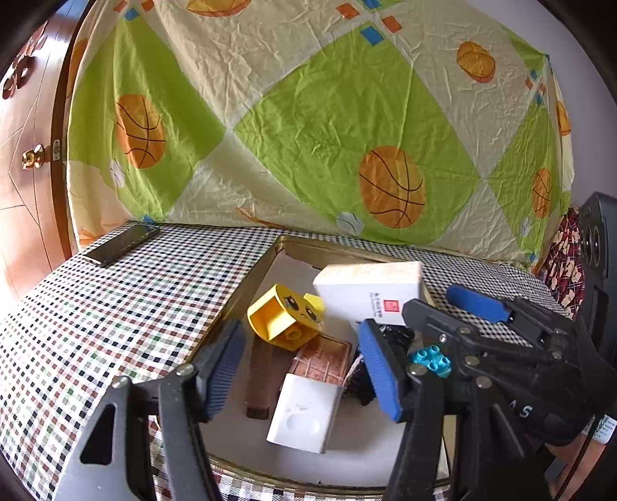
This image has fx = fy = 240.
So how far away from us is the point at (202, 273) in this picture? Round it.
The point at (202, 273) lies at roughly 0.30 m from the camera.
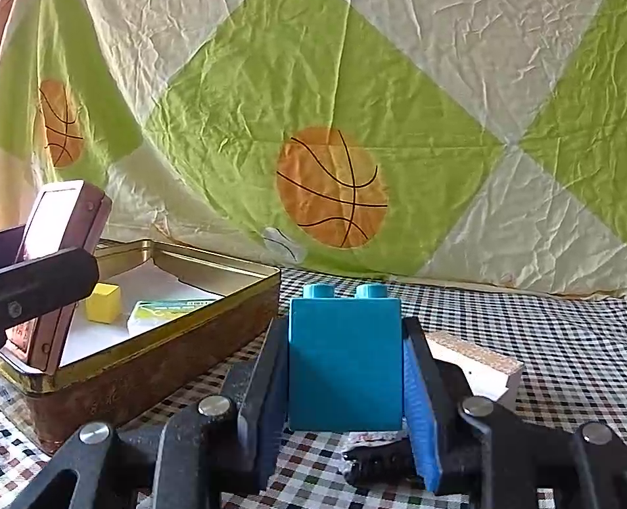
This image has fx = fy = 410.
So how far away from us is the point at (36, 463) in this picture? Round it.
The point at (36, 463) lies at roughly 0.15 m from the camera.
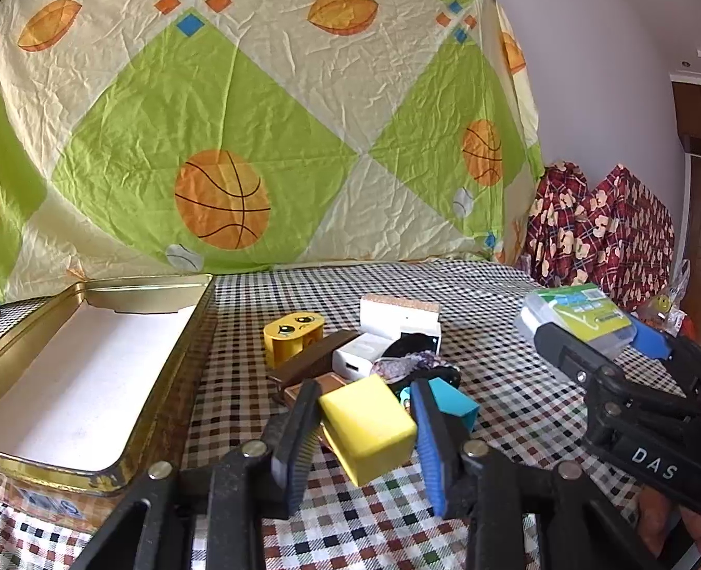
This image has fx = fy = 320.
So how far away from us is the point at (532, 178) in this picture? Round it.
The point at (532, 178) lies at roughly 0.76 m from the camera.
